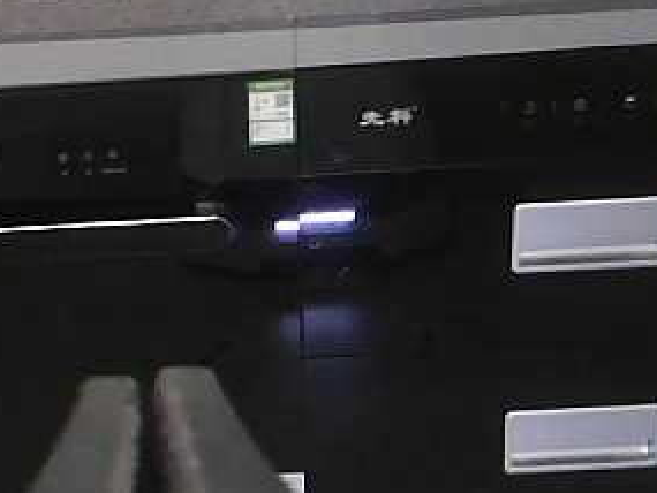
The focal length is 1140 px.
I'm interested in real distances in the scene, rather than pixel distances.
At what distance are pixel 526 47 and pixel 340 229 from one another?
246mm

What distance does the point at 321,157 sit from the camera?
1.112 meters

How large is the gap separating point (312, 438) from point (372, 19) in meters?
0.457

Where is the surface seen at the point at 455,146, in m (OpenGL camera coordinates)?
(0.119, 0.096, -1.128)

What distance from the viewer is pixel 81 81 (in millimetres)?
1056

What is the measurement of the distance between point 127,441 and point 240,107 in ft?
3.271

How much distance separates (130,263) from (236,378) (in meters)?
0.176

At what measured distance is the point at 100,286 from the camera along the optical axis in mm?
1139

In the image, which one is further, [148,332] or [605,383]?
[605,383]

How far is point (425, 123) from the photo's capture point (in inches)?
43.87

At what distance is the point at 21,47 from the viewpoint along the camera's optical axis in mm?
1033

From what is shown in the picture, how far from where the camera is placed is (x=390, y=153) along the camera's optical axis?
44.12 inches

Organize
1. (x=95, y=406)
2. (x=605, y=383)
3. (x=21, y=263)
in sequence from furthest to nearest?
(x=605, y=383) → (x=21, y=263) → (x=95, y=406)

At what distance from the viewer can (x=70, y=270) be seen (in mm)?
1123

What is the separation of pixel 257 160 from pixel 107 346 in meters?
0.252

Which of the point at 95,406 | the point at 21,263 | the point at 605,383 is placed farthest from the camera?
the point at 605,383

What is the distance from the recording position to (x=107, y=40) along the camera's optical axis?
1.042m

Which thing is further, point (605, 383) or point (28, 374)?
point (605, 383)

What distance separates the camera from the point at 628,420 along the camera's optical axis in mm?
1290

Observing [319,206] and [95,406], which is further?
[319,206]

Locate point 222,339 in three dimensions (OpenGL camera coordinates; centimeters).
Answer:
(-10.9, -9.7, -118.4)

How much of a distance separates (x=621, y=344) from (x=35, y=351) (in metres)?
0.600

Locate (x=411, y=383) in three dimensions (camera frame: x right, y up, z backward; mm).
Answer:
(83, -142, -1237)
